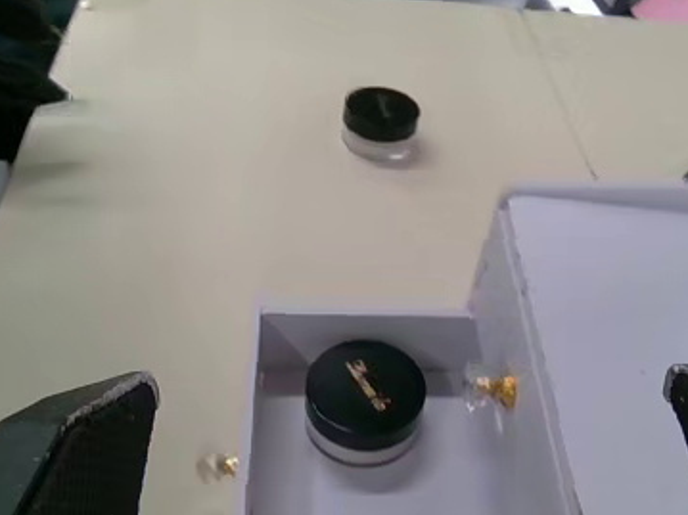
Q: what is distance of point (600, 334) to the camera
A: 251 mm
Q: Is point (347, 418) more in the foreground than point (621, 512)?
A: no
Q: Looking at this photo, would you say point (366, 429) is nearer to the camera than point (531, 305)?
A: no
